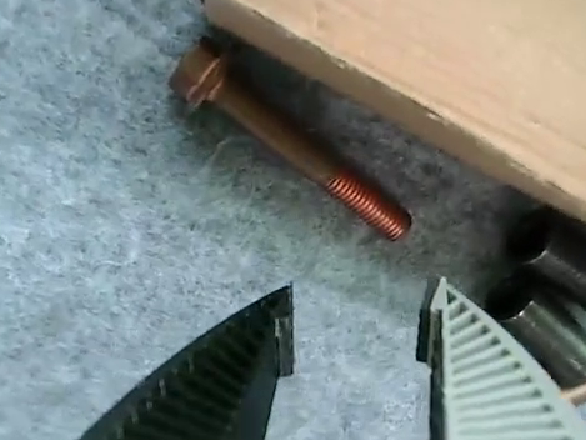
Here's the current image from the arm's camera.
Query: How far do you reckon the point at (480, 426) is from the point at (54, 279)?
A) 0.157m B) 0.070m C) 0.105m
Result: C)
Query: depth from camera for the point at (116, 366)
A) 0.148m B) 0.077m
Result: A)
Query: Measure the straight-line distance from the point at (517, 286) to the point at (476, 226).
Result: 0.020m
